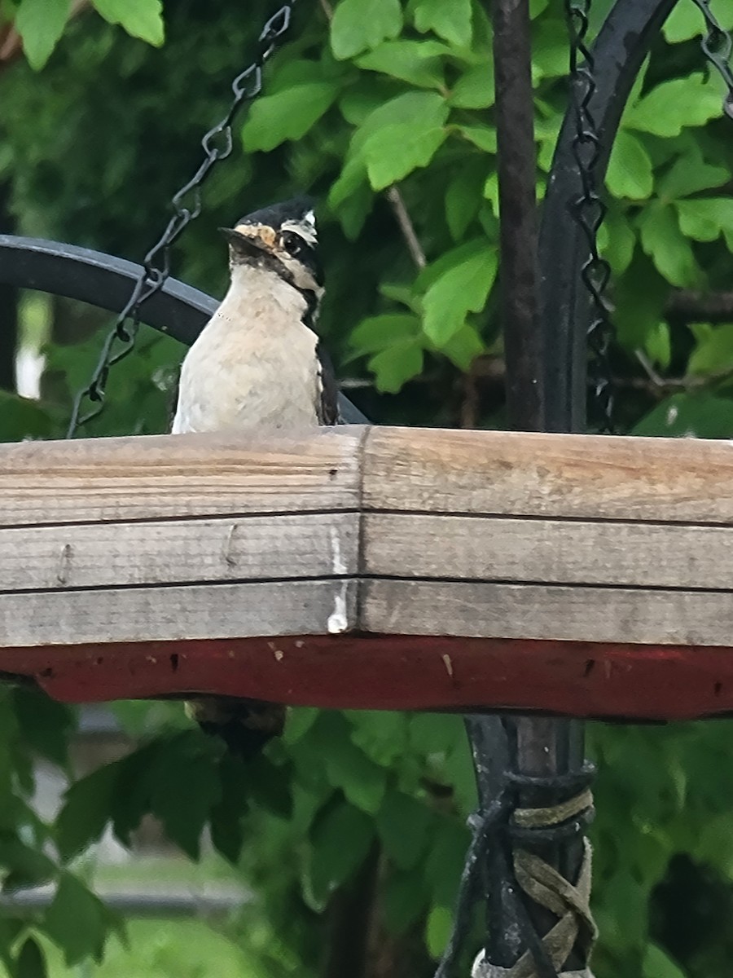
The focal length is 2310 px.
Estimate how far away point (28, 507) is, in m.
0.504
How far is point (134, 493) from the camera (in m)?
0.496
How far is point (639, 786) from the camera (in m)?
0.818
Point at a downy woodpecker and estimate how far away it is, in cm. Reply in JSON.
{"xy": [261, 381], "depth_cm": 66.4}
